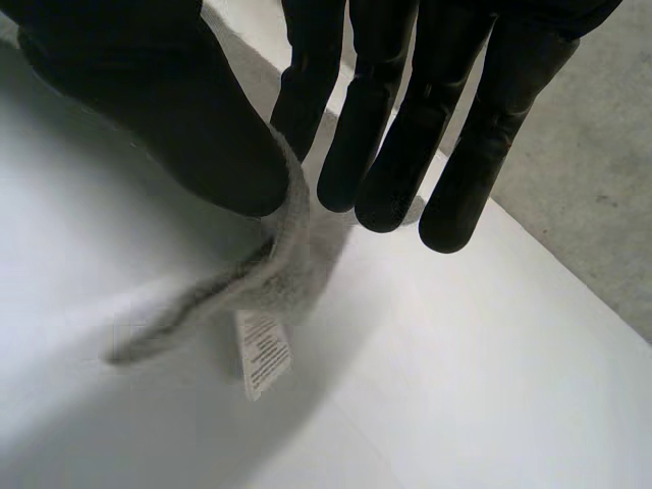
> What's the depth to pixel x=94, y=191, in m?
Around 0.222 meters.
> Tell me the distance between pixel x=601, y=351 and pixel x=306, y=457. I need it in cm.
The distance is about 43.6 centimeters.
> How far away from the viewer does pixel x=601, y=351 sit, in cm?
Somewhere near 46.5 centimeters.
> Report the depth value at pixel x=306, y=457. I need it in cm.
That's 18.6 centimeters.
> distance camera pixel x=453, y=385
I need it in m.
Looks like 0.276 meters.
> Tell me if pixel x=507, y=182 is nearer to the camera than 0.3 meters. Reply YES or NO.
NO
